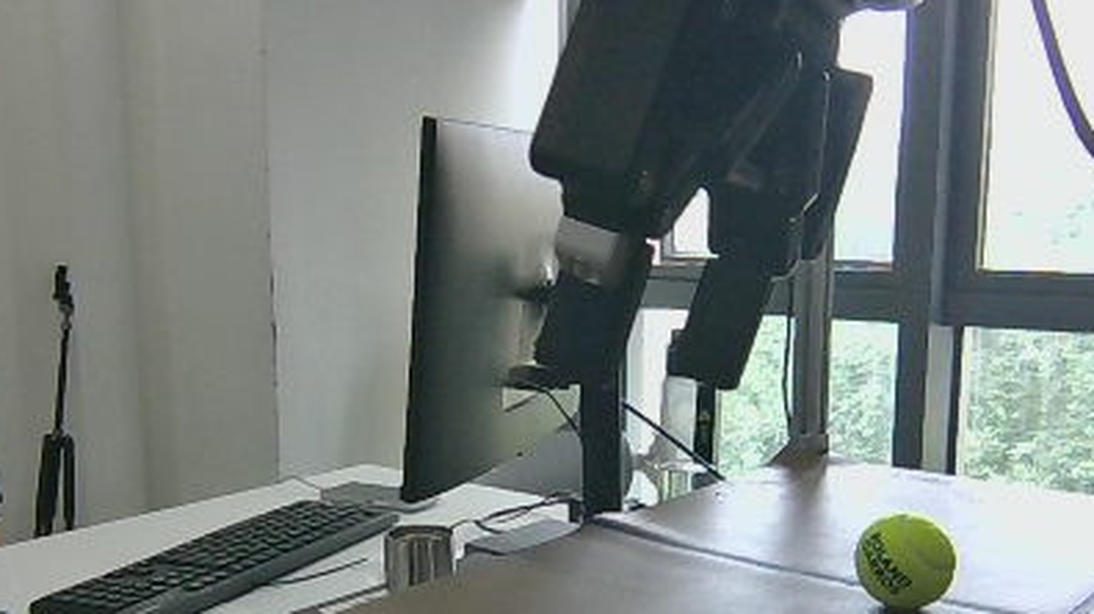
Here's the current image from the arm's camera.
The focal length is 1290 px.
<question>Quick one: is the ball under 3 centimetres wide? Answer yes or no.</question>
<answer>no</answer>
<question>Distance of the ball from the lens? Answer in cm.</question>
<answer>87.4 centimetres</answer>
